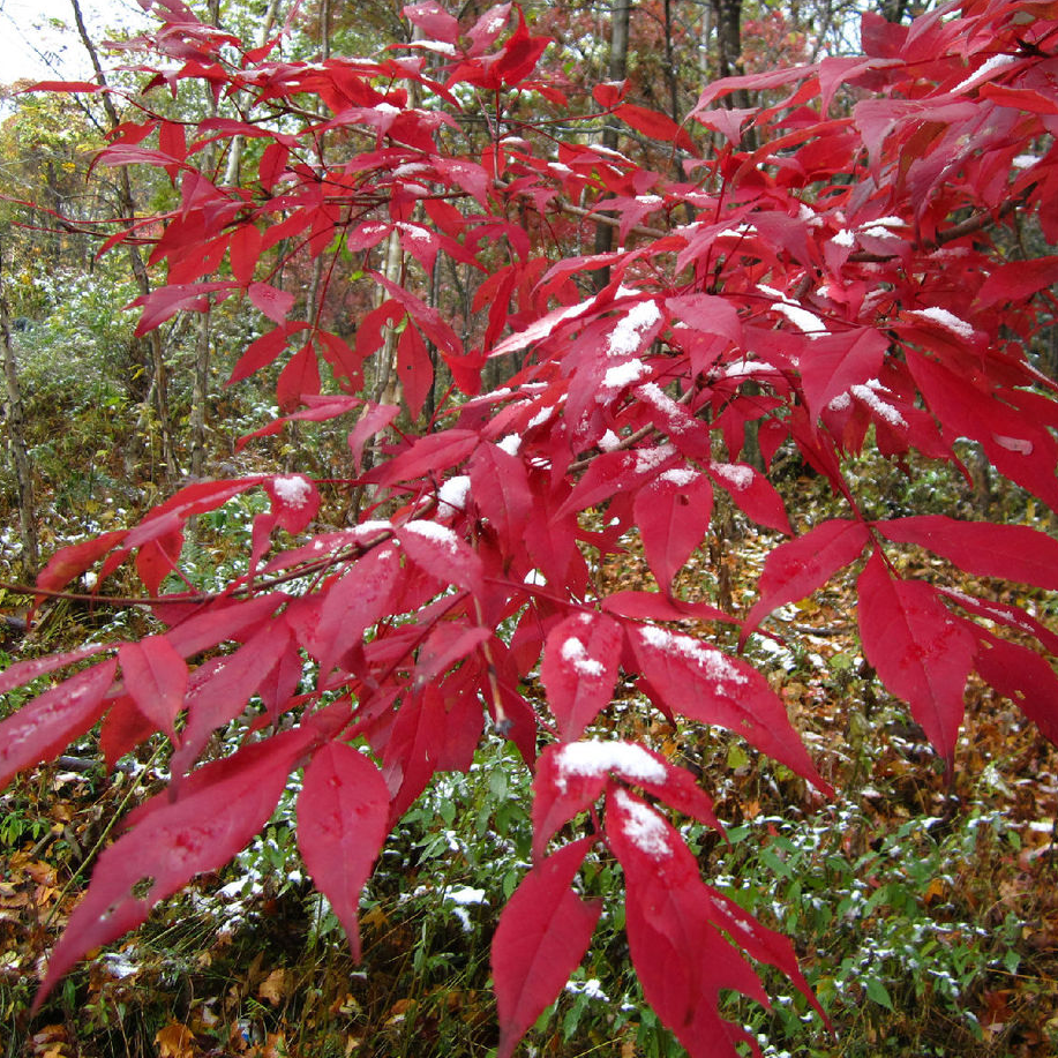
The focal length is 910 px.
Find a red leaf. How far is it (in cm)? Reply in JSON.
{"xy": [172, 850], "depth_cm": 26.1}
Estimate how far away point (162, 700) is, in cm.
29.3
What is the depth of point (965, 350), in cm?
37.3
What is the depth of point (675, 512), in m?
0.339
